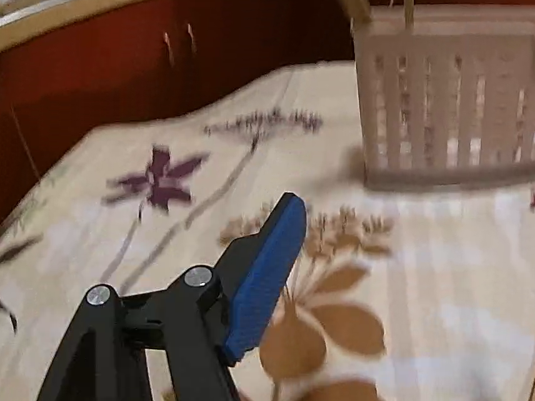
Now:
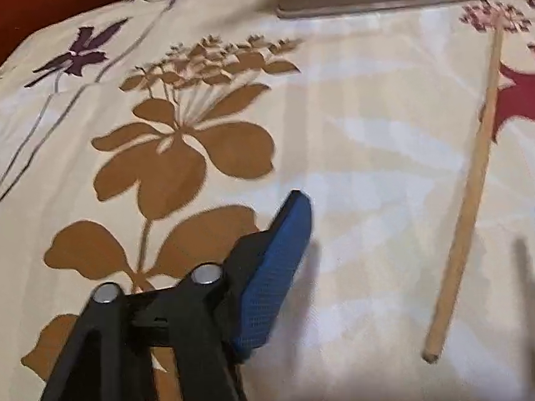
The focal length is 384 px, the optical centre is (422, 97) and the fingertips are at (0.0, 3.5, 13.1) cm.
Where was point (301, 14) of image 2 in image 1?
[387, 188]
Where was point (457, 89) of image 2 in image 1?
[528, 279]
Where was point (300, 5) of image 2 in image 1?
[387, 183]
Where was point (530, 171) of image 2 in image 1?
out of view
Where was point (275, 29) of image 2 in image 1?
[366, 204]
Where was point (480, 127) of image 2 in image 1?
out of view
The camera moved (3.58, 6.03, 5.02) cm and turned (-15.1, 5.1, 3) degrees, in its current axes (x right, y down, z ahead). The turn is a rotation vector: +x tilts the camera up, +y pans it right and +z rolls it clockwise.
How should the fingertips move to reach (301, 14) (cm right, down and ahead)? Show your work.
In image 1: (387, 188)
Lens distortion: too large to triangulate
Depth by eye ≈ 27.7 cm
Right of the camera ≈ -9.2 cm
Down from the camera ≈ -6.4 cm
From the fingertips = (right, down, depth) - fingertips = (-9.2, -6.4, 27.7) - (0.0, 3.5, 13.1) = (-9.2, -9.9, 14.6) cm
Between the fingers? no
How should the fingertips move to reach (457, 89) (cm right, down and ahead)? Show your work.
In image 1: (528, 279)
Lens distortion: too large to triangulate
Depth by eye ≈ 21.0 cm
Right of the camera = (x - centre x) × depth / focal length = (457 - 422) × 21.0 / 384 = 1.9 cm
Down from the camera = (y - centre y) × depth / focal length = (89 - 97) × 21.0 / 384 = -0.4 cm
From the fingertips = (right, down, depth) - fingertips = (1.9, -0.4, 21.0) - (0.0, 3.5, 13.1) = (1.9, -3.9, 7.9) cm
Between the fingers? no
